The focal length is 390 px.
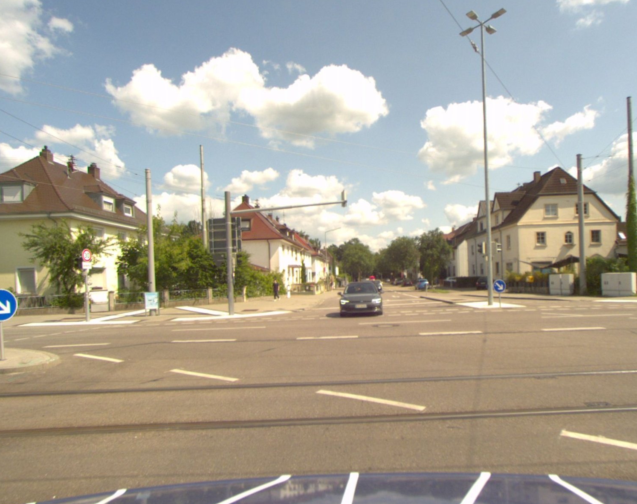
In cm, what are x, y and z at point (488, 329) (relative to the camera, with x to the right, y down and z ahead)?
(454, 205, 978)

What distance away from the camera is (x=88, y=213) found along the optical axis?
2756cm

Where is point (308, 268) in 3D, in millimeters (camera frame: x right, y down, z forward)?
(-1246, 2788, 62636)

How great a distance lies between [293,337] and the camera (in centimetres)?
1063

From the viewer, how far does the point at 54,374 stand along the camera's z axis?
733 centimetres

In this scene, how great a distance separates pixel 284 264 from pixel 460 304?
26.9 m

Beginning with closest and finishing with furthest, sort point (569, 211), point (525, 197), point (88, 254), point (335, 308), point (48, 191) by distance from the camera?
point (88, 254) → point (335, 308) → point (48, 191) → point (569, 211) → point (525, 197)

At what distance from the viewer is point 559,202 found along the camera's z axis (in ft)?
131

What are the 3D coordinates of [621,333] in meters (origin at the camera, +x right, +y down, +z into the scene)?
(7.01, 1.86, 8.21)

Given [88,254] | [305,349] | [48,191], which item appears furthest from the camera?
[48,191]

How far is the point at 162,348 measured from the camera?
937 centimetres

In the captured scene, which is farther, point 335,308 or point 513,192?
point 513,192

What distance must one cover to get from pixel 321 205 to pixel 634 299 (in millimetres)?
17155

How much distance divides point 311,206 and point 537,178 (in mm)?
36636

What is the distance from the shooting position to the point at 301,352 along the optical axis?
8361 millimetres

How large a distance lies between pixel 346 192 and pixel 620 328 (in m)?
13.8

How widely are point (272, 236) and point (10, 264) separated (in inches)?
876

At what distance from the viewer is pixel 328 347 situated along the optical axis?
8.68 m

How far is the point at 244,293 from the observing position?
3122 cm

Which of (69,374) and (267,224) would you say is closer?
(69,374)

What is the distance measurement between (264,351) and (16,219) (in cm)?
2552

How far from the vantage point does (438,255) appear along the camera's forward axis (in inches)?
1955
